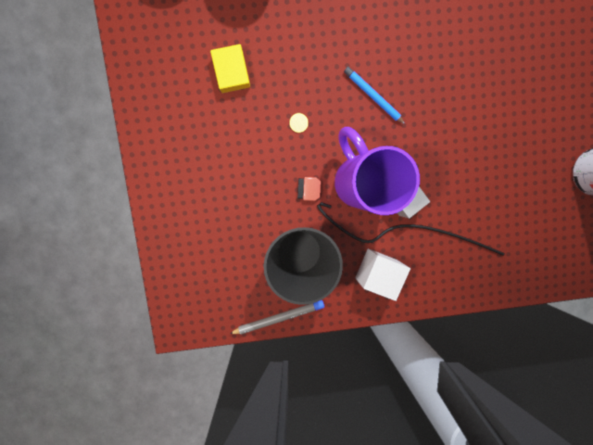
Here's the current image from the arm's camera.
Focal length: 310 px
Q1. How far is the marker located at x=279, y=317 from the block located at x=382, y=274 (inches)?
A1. ~6 inches

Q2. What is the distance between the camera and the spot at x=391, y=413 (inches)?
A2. ~26 inches

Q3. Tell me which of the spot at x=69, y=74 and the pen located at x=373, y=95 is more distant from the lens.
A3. the spot at x=69, y=74

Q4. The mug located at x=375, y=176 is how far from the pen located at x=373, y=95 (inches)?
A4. ~4 inches

